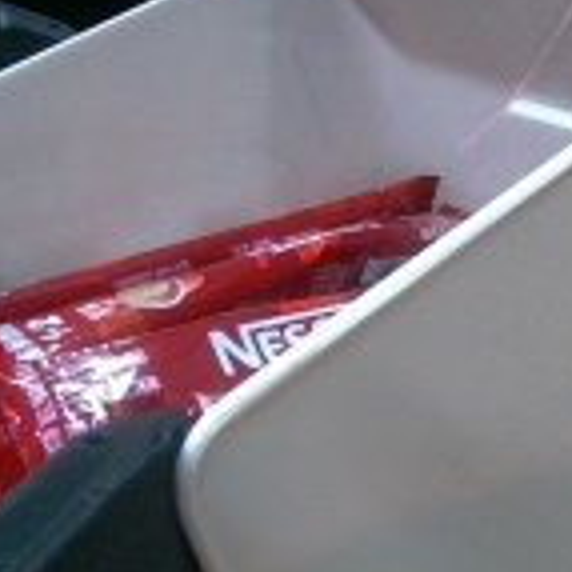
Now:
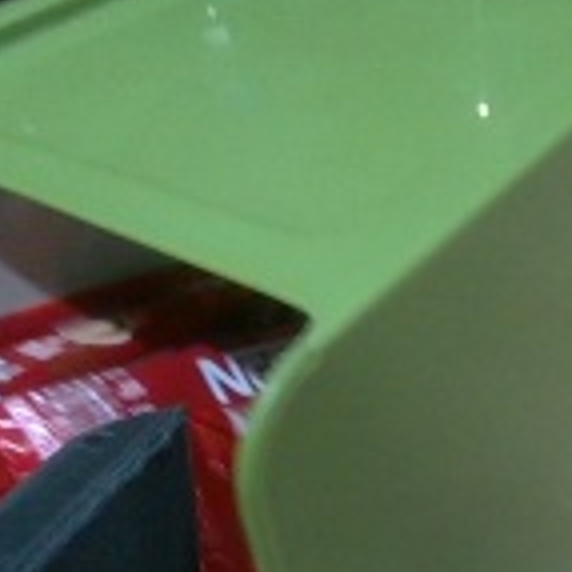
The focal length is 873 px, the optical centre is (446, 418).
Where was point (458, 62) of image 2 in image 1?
out of view
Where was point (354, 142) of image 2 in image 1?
out of view
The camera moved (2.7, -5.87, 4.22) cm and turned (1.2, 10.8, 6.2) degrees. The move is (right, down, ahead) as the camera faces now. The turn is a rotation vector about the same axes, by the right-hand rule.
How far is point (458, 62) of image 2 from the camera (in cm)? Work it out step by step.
Match in image 1: out of view, so can't triangulate
Estimated depth: about 14.0 cm
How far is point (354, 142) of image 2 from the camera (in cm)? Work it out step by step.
Match in image 1: out of view, so can't triangulate
Estimated depth: about 12.3 cm
